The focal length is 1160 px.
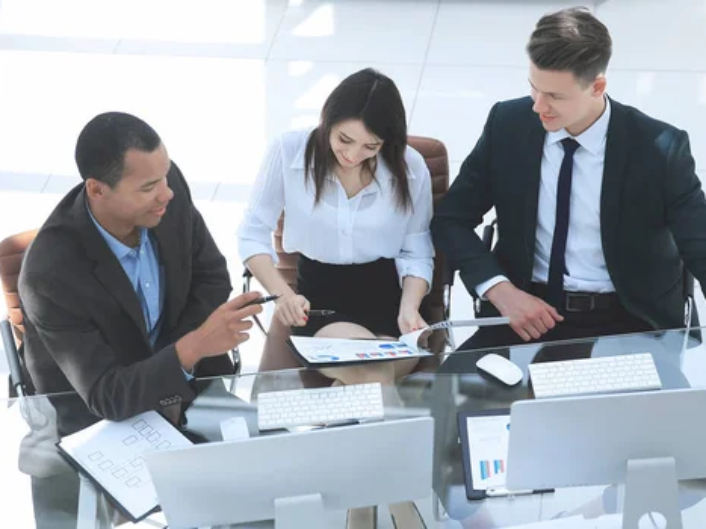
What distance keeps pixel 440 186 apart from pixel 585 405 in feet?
4.29

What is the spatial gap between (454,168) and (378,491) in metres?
2.67

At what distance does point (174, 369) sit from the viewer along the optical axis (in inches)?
102

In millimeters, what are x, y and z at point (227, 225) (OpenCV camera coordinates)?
(-492, -151, 4530)

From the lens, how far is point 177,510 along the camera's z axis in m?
2.15

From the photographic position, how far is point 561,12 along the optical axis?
2.88 m

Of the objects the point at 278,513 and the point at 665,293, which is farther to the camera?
the point at 665,293

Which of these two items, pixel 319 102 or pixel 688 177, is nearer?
pixel 688 177

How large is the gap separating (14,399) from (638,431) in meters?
1.41

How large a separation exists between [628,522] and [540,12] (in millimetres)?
3878

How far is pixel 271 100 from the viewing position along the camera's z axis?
5205mm

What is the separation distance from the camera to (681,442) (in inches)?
87.2

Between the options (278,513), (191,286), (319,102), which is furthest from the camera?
(319,102)

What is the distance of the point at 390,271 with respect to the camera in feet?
10.8

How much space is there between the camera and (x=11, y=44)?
18.5ft

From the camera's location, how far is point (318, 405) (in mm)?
2625

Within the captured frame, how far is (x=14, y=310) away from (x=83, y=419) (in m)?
0.52

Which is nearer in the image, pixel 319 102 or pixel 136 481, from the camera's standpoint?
pixel 136 481

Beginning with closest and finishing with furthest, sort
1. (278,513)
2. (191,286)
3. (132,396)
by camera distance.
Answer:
(278,513) < (132,396) < (191,286)

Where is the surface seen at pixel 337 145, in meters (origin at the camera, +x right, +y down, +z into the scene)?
(-0.04, -0.31, 3.01)

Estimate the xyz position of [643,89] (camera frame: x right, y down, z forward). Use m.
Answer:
(1.30, -0.78, 5.16)

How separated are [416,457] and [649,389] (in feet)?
2.44

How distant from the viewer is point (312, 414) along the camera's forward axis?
2606 millimetres
